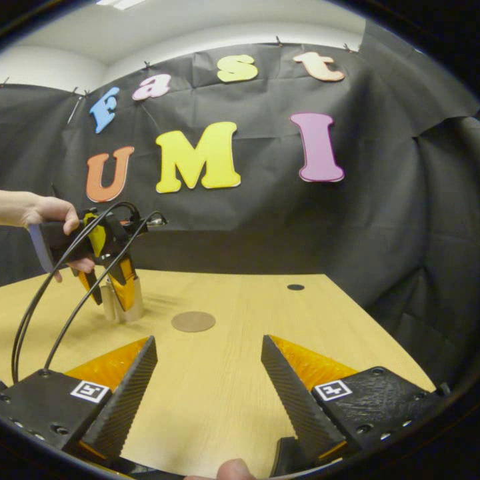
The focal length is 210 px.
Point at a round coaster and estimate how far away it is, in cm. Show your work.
Position in the image: (190, 321)
Edge pixels: (171, 322), (215, 322)
Span in the image = 215 - 171 = 44 px
Real span ≈ 9.5 cm
Distance = focal length × real span / span in the image = 210 × 9.5 / 44 = 45.3 cm
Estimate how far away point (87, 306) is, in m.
0.497
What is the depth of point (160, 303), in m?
0.547
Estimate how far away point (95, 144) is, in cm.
97.9
